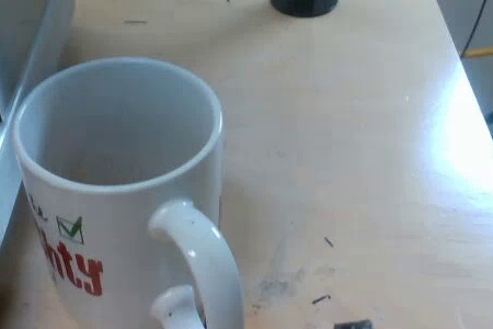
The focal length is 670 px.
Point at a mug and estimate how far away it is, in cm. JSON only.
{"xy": [111, 214], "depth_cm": 24.3}
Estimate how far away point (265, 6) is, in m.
0.50
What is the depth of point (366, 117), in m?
0.41
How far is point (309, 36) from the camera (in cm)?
47.3
